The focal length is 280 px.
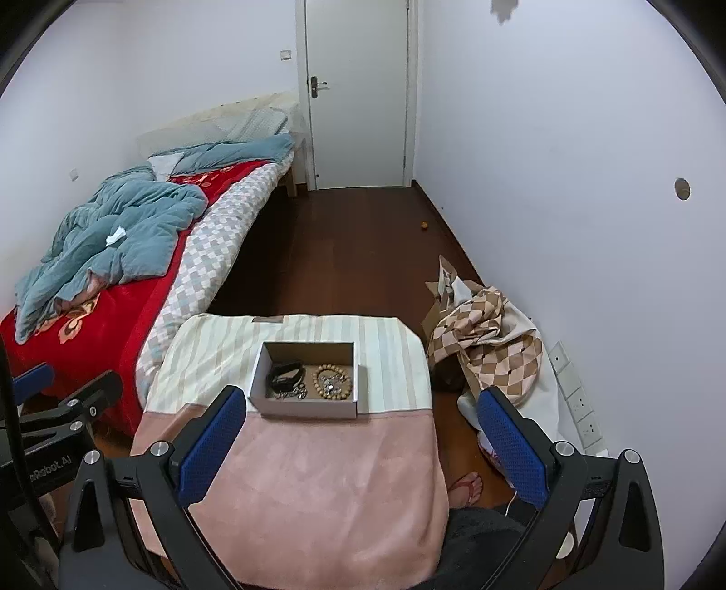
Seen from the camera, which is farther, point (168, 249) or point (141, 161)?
point (141, 161)

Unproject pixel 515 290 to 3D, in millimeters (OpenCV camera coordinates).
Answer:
(603, -70, 981)

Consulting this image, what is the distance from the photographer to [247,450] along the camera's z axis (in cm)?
40.6

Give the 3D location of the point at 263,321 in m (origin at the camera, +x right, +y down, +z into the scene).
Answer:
(-0.223, 0.029, 0.610)

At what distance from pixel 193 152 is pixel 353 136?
4.309ft

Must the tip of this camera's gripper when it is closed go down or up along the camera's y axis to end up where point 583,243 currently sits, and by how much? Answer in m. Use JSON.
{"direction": "up", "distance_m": 0.217}

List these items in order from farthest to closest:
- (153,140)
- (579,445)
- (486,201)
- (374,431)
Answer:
(153,140)
(486,201)
(579,445)
(374,431)

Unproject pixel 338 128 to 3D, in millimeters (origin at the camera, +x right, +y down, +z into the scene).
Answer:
(-189, -1437, 1903)

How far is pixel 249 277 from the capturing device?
143.2 cm

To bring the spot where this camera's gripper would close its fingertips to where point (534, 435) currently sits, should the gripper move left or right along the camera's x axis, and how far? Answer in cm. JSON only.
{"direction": "right", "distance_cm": 5.5}

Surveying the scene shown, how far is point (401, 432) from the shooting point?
17.21 inches

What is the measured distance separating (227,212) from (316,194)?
1.369 metres

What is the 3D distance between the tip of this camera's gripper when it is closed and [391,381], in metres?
0.395

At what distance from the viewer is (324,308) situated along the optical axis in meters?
1.277

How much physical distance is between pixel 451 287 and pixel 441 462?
0.627 metres

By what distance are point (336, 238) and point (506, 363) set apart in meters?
1.252

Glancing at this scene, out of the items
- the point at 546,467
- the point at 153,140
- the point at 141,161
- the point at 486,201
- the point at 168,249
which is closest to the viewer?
the point at 546,467

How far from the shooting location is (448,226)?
1661 millimetres

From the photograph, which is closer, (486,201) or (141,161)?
(486,201)

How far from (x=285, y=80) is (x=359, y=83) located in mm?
573

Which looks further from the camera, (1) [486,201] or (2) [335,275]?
(2) [335,275]

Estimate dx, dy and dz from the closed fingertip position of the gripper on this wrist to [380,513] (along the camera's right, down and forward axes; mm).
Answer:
(26, 272, 210)

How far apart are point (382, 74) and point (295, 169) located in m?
1.094

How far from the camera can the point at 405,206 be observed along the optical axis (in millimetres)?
2033

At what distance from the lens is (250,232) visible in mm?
1784

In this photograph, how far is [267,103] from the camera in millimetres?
1609

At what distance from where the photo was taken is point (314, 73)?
1.534 m
